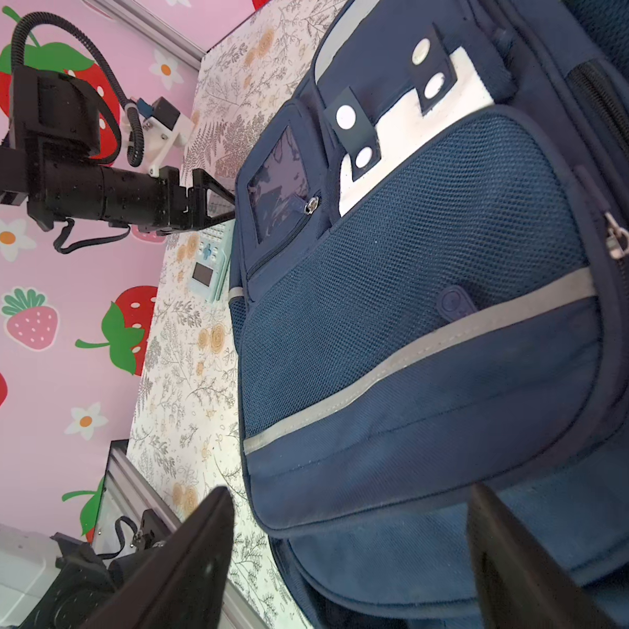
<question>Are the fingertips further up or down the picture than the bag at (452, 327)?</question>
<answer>Down.</answer>
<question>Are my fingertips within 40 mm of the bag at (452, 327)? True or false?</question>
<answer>False.</answer>
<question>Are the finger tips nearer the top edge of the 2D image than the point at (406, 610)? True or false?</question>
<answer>True.</answer>
